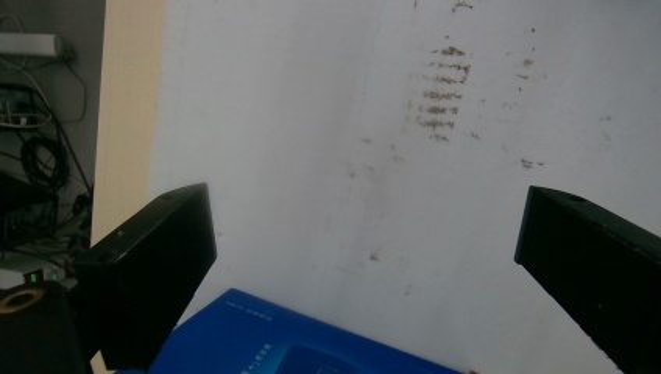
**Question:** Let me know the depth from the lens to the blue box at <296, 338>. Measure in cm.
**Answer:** Around 28.9 centimetres.

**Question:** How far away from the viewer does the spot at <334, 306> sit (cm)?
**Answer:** Approximately 31.7 centimetres.

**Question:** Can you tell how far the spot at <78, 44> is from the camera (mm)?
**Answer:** That's 1197 millimetres.

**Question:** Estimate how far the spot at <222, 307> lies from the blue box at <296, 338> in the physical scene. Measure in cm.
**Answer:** approx 7.5 centimetres

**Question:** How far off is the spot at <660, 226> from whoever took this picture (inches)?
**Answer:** Looks like 9.5 inches.

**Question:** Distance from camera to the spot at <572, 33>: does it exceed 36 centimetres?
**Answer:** no

